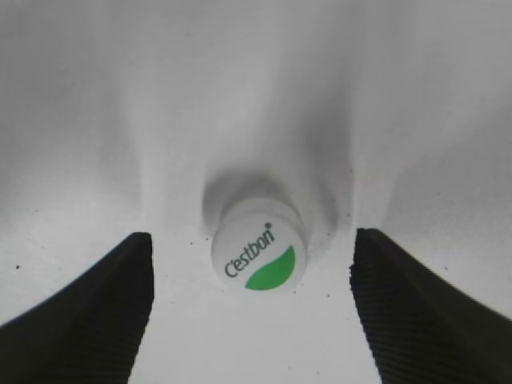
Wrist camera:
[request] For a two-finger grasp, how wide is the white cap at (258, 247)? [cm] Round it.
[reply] 3 centimeters
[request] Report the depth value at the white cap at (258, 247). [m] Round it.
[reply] 0.12 meters
